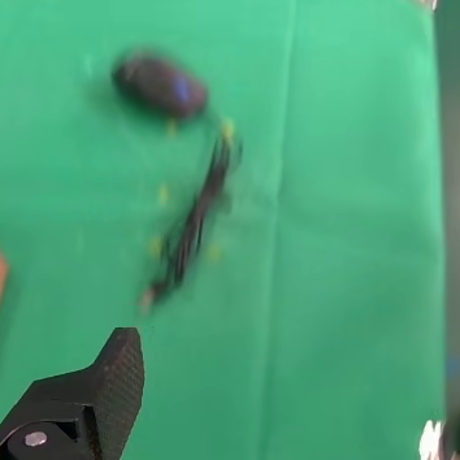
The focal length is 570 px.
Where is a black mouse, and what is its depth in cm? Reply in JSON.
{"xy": [153, 81], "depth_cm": 60.5}
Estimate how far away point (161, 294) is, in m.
0.519
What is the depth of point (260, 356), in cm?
49.5
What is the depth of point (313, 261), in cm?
54.2
